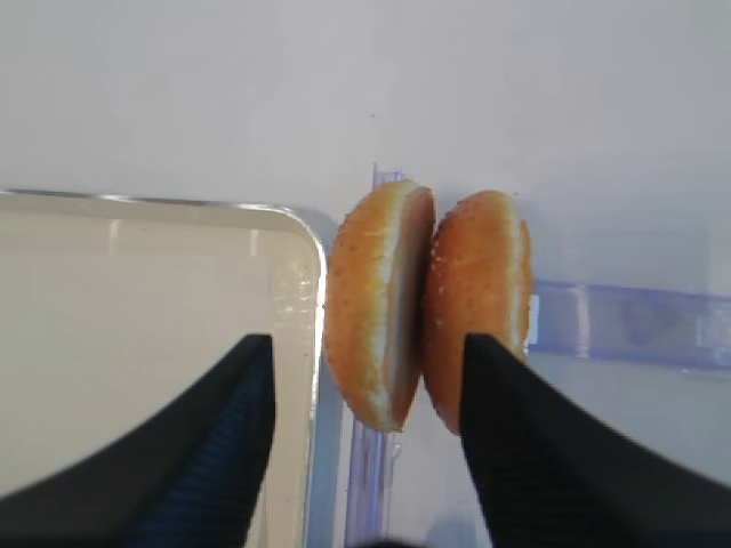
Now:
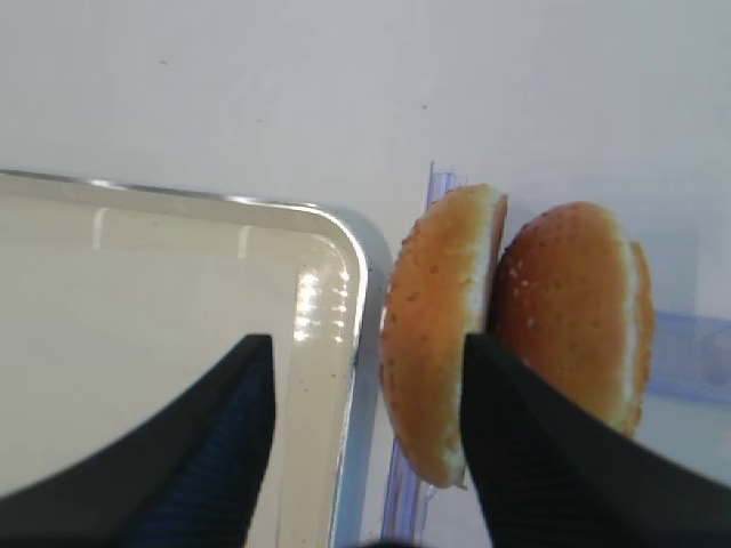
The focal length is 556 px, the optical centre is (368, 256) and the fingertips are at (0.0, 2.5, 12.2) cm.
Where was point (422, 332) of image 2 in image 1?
[344, 298]
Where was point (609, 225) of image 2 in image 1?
[502, 207]
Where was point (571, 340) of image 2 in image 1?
[469, 300]
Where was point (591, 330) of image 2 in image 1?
[483, 291]
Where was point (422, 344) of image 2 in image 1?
[344, 308]
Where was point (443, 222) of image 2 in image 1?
[364, 210]
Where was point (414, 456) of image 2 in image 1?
[350, 401]
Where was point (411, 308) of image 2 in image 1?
[338, 281]
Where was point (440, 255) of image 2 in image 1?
[359, 236]
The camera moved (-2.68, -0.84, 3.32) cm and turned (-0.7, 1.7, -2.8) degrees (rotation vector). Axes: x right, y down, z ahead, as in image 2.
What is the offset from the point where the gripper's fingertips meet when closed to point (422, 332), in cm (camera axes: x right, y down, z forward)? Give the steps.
Same point in image 1: (344, 298)
Lens distortion: small
Corrected for the turn = (344, 298) rotated by (0.7, -1.7, 2.8) degrees = (326, 290)
Parallax in x = 326 − 422 = -96 px
Pixels from centre = 326 − 368 = -42 px
Depth = (focal length × move right − pixels from centre × move ahead) ÷ parallax = (556 × (-2.68) − (-42) × 3.32) ÷ (-96) = (-1490.08 − (-139.44)) ÷ (-96) = -1350.64 ÷ (-96) = 14.1 cm
Right of the camera = (x − centre x) × depth ÷ focal length = (422 − 368) × 14.1 ÷ 556 = 1.4 cm
Down from the camera = (y − centre y) × depth ÷ focal length = (332 − 256) × 14.1 ÷ 556 = 1.9 cm
From the fingertips = (right, down, depth) − fingertips = (1.4, 1.9, 14.1) − (0.0, 2.5, 12.2) = (1.4, -0.6, 1.9) cm
Between the fingers? no
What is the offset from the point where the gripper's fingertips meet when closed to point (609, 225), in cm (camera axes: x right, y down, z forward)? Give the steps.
Same point in image 1: (502, 207)
Lens distortion: small
Corrected for the turn = (502, 207) rotated by (0.7, -1.7, 2.8) degrees = (487, 207)
Parallax in x = 487 − 609 = -122 px
Pixels from centre = 487 − 368 = 119 px
Depth = (focal length × move right − pixels from centre × move ahead) ÷ parallax = (556 × (-2.68) − 119 × 3.32) ÷ (-122) = (-1490.08 − 395.08) ÷ (-122) = -1885.16 ÷ (-122) = 15.5 cm
Right of the camera = (x − centre x) × depth ÷ focal length = (609 − 368) × 15.5 ÷ 556 = 6.7 cm
Down from the camera = (y − centre y) × depth ÷ focal length = (225 − 256) × 15.5 ÷ 556 = -0.9 cm
From the fingertips = (right, down, depth) − fingertips = (6.7, -0.9, 15.5) − (0.0, 2.5, 12.2) = (6.7, -3.4, 3.3) cm
Between the fingers? no
